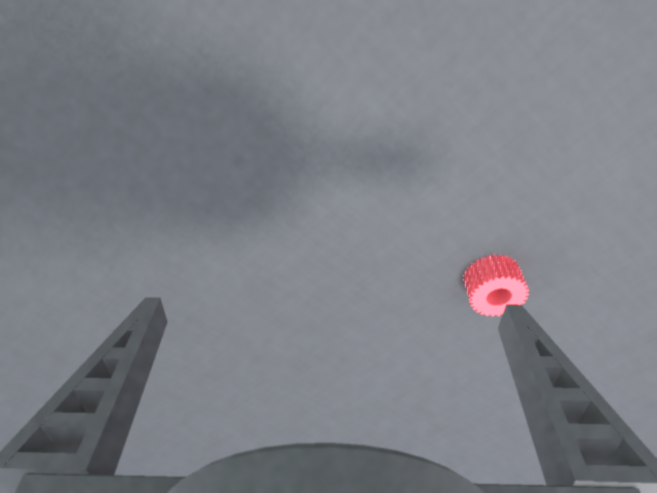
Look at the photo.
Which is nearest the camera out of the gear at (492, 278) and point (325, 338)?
gear at (492, 278)
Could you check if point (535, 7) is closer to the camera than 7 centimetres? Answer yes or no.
No
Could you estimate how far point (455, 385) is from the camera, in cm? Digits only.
30.3
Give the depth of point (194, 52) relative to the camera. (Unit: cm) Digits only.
16.9
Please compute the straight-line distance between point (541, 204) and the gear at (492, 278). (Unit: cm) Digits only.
3.9
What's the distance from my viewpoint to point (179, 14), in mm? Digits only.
161
